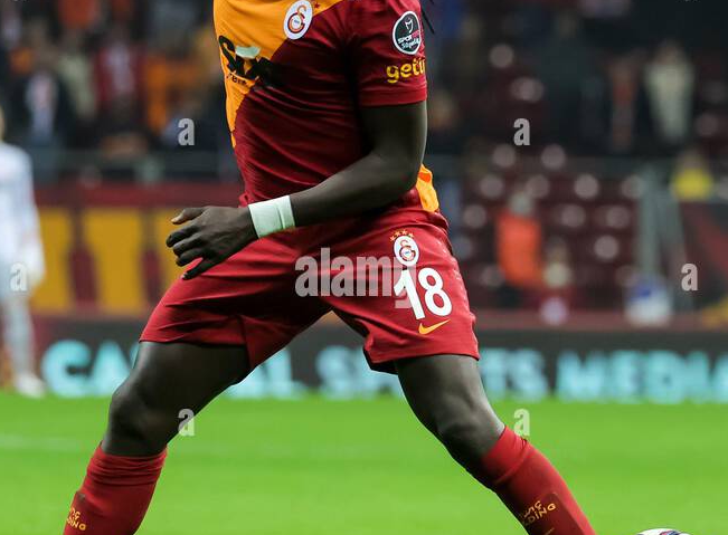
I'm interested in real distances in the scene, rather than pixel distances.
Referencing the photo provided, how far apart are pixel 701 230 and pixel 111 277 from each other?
5.59 metres

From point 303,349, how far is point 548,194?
3.10m

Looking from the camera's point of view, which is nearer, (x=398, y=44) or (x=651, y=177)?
(x=398, y=44)

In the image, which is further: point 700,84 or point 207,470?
point 700,84

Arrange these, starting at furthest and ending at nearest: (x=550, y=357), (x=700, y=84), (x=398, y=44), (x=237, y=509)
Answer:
(x=700, y=84) > (x=550, y=357) > (x=237, y=509) > (x=398, y=44)

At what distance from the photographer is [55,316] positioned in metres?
20.2

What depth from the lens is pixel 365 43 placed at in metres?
6.19

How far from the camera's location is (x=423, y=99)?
628 centimetres

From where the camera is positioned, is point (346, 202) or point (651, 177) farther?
point (651, 177)

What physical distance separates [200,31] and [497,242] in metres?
4.25

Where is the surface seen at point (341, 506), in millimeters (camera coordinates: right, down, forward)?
(-119, 1277, 11812)

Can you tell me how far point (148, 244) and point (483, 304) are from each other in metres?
3.31

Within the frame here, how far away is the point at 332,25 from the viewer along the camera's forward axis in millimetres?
6221

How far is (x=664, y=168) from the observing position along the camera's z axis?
21.7m

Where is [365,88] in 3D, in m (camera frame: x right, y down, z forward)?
(0.00, -0.50, 6.24)

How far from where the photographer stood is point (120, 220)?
20872 mm

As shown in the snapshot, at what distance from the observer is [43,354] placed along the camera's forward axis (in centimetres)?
2018

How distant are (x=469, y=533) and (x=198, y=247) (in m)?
5.17

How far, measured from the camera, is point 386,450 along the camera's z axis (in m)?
14.8

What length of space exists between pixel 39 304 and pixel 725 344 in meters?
6.38

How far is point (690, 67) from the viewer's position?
24.4m

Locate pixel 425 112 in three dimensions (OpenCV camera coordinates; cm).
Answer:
(17, -44, 624)

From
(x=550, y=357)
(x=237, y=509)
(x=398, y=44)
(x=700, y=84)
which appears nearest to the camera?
(x=398, y=44)
